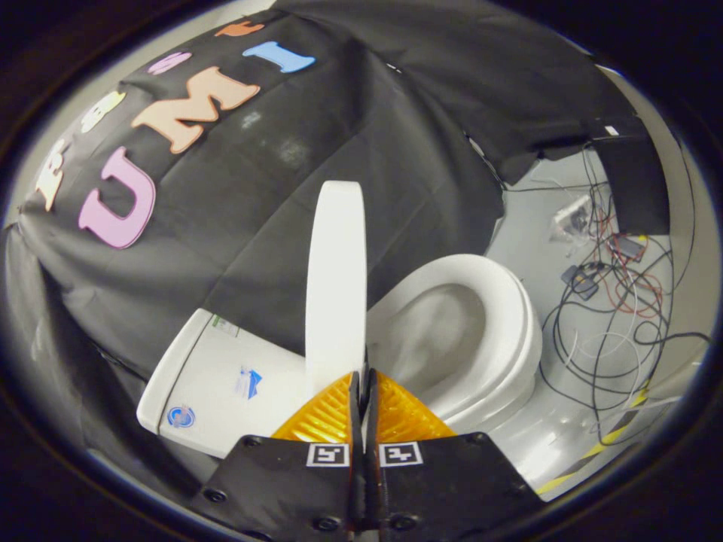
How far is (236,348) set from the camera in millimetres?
428

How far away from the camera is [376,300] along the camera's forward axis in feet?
2.591

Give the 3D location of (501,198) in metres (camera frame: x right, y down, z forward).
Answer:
(0.639, -0.390, 0.957)

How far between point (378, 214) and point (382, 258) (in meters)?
0.158

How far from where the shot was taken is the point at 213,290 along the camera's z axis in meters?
0.619

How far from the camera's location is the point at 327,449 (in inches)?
2.37

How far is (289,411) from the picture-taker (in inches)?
14.92

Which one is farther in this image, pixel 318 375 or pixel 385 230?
pixel 385 230

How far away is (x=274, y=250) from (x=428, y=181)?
22.51 inches

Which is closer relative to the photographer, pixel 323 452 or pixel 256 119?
pixel 323 452

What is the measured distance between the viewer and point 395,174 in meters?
0.748

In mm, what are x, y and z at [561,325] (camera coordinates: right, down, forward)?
(520, 156, 471)

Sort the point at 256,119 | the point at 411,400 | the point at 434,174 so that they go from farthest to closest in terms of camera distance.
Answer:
the point at 434,174, the point at 256,119, the point at 411,400

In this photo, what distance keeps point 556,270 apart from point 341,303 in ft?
2.514

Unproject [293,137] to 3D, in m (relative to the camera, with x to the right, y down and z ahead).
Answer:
(-0.202, -0.454, 0.609)

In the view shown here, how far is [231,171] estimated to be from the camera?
57.0cm

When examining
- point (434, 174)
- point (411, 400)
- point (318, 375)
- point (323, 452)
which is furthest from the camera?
point (434, 174)

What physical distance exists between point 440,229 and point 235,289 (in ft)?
2.300

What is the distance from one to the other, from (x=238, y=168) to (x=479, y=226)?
0.872 m

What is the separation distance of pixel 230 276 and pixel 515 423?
0.851 meters

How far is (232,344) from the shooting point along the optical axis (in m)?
0.427

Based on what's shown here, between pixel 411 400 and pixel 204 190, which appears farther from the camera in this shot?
pixel 204 190

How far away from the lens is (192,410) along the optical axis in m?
0.245
